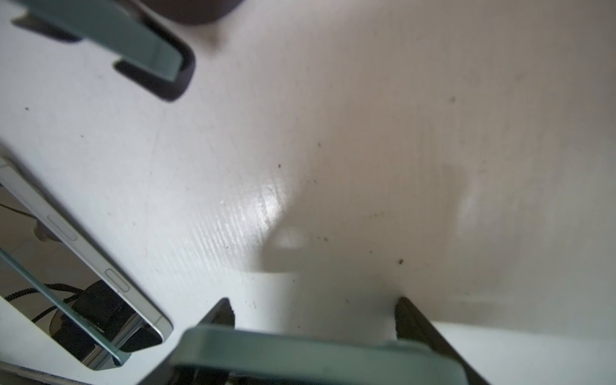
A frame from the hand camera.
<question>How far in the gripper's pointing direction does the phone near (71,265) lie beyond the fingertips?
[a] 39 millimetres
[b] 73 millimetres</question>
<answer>a</answer>
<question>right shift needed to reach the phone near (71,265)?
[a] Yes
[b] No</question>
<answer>b</answer>
